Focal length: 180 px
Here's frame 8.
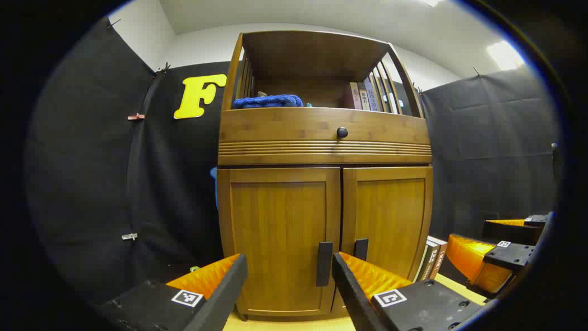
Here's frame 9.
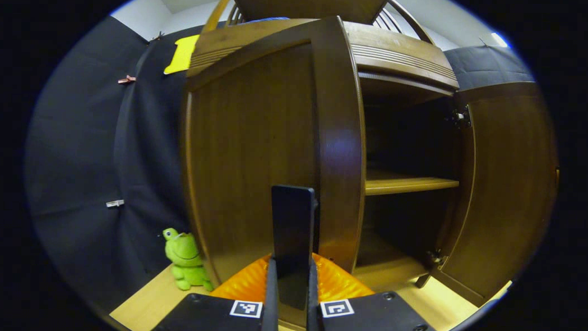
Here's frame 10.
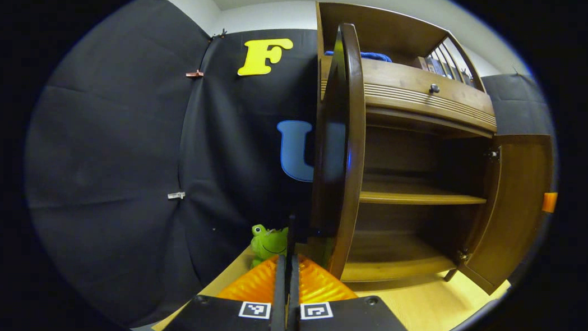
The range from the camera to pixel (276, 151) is 84.7 centimeters.
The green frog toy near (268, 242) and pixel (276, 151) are 49.0 centimeters apart.
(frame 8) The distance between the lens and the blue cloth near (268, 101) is 46.3 centimeters.
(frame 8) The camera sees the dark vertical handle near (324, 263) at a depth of 34.1 centimeters.
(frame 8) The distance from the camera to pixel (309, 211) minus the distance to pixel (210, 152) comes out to -43.1 centimeters.
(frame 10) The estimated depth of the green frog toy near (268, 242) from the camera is 49.8 centimeters.
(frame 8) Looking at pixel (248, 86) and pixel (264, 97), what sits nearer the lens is pixel (264, 97).
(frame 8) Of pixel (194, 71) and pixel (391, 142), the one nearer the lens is pixel (391, 142).
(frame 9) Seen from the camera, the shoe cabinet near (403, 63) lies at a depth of 24.0 centimeters.
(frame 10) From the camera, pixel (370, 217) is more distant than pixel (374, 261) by 20.6 centimeters.
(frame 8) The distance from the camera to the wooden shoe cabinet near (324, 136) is 40.6 centimeters.
